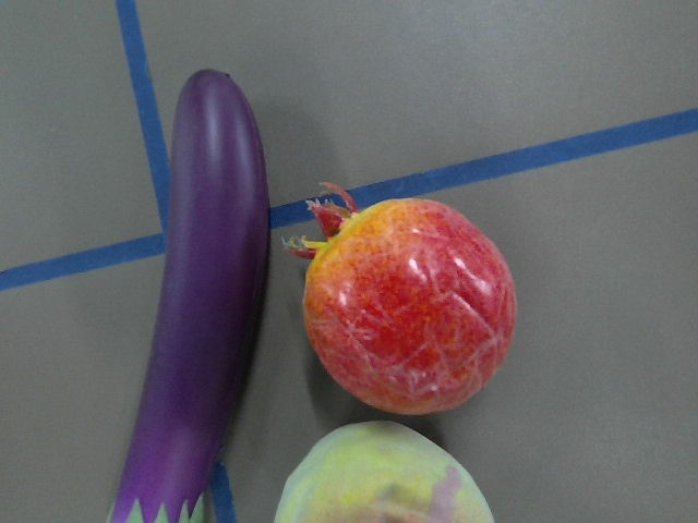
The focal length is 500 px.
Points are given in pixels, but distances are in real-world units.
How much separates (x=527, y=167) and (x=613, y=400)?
0.355ft

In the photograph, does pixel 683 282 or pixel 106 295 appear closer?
pixel 683 282

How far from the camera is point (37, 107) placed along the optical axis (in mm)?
254

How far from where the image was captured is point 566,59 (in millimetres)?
223

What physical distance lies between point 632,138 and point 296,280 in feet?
0.529

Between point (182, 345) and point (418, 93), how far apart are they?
0.152 meters

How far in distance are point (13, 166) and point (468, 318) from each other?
0.238 m

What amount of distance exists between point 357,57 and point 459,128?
2.30 inches

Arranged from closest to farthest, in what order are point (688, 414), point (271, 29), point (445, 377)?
1. point (445, 377)
2. point (688, 414)
3. point (271, 29)

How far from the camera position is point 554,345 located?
220mm

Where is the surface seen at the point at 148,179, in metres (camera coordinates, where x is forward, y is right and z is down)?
(0.245, -0.098, -0.039)

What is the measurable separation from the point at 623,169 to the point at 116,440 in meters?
0.265

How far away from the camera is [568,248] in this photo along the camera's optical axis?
8.69 inches

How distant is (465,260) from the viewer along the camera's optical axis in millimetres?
162

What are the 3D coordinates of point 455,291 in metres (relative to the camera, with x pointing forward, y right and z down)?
(0.157, 0.033, 0.010)

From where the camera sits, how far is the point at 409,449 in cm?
18.2

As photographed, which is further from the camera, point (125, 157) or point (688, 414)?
point (125, 157)

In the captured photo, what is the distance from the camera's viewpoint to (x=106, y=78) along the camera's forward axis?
0.249 m

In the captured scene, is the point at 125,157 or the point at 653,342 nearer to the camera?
the point at 653,342

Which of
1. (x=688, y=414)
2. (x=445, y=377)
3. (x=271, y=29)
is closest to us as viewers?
(x=445, y=377)

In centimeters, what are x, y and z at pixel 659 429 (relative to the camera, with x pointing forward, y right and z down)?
(21.4, 13.3, 7.3)

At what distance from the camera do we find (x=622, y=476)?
0.215 metres

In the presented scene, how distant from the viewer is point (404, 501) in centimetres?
16.4
